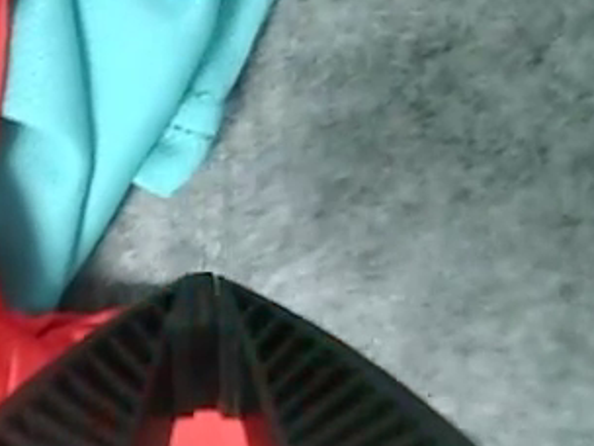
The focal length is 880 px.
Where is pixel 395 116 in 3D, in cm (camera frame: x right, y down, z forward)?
(1.7, -1.8, 14.9)

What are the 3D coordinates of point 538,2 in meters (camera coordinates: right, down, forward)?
(0.039, -0.036, 0.143)

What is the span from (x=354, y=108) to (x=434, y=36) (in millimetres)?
18

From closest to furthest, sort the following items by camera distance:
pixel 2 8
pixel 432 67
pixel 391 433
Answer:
pixel 391 433 → pixel 2 8 → pixel 432 67

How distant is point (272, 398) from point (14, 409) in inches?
1.13

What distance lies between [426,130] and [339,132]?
0.049ft

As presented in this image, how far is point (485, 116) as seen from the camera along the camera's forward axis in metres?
0.147

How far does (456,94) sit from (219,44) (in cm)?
4.0

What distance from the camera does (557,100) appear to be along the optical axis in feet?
0.479

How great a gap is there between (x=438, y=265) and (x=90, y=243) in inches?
2.34

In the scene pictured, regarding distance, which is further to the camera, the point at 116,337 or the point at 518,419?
the point at 518,419

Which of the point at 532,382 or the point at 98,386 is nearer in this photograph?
the point at 98,386

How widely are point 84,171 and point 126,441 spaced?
0.056 metres

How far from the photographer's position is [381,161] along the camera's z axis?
15.0 centimetres

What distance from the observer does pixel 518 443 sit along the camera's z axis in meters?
0.155

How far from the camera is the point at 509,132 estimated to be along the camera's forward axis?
0.148m

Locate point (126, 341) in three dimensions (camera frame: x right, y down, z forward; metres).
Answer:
(-0.022, 0.015, 0.113)

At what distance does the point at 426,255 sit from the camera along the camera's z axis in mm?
152

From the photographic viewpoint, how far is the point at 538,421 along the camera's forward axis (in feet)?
0.507

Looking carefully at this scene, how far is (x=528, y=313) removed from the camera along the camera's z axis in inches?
5.99

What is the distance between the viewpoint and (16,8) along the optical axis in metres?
0.128

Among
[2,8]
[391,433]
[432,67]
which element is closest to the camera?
[391,433]
